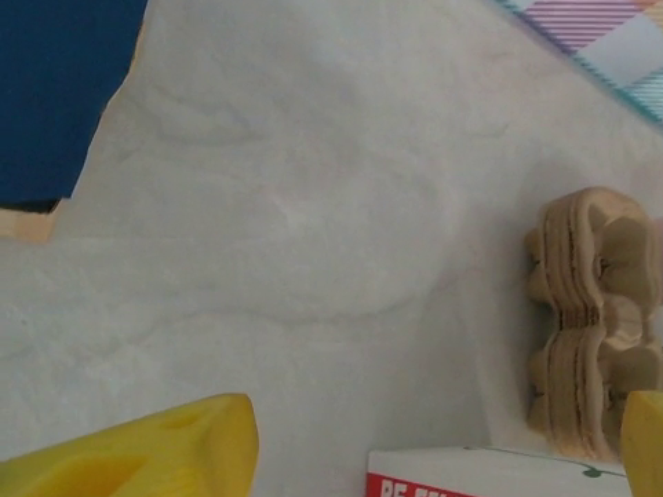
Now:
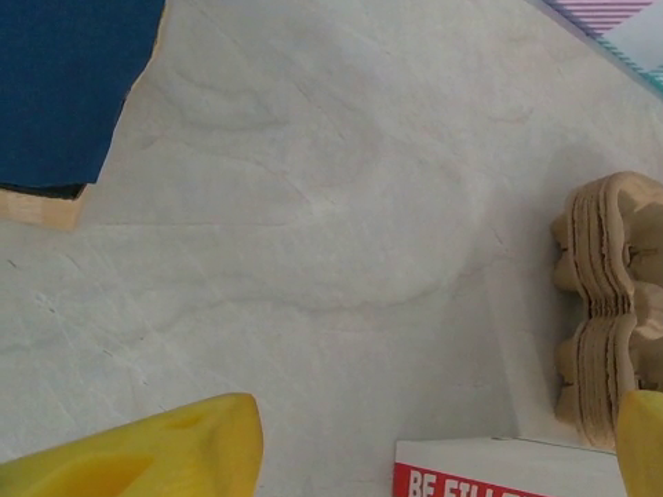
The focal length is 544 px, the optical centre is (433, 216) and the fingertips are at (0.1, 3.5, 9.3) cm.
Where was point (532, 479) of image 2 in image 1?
[499, 488]
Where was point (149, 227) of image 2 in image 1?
[123, 240]
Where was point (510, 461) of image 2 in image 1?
[479, 471]
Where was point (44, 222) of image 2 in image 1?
[18, 236]
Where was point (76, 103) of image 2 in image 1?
[52, 119]
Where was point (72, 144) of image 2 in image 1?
[46, 160]
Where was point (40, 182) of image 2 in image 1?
[14, 197]
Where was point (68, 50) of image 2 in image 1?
[44, 65]
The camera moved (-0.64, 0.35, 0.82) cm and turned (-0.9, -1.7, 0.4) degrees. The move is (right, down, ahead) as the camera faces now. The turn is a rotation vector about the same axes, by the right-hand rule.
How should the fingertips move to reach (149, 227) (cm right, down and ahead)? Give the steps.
In image 1: (123, 240)
Lens distortion: small
With the camera's turn undone = (123, 240) rotated by (0.9, 1.7, -0.4) degrees = (144, 233)
Shift in y = 233 - 227 = 6 px, too small to triangulate
Estimated depth ≈ 29.0 cm
Right of the camera ≈ -15.3 cm
Down from the camera ≈ 0.6 cm
Offset = (right, down, depth) - fingertips = (-15.3, 0.6, 29.0) - (0.1, 3.5, 9.3) = (-15.4, -2.9, 19.7) cm
Would closing now pinch that exact spot? no
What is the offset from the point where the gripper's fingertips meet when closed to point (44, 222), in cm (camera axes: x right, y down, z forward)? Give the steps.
In image 1: (18, 236)
Lens distortion: small
With the camera's turn undone = (18, 236) rotated by (0.9, 1.7, -0.4) degrees = (43, 230)
Shift in y = 230 - 222 = 8 px, too small to triangulate
Estimated depth ≈ 25.4 cm
Right of the camera ≈ -18.4 cm
Down from the camera ≈ 0.3 cm
Offset = (right, down, depth) - fingertips = (-18.4, 0.3, 25.4) - (0.1, 3.5, 9.3) = (-18.5, -3.2, 16.1) cm
Would closing now pinch that exact spot? no
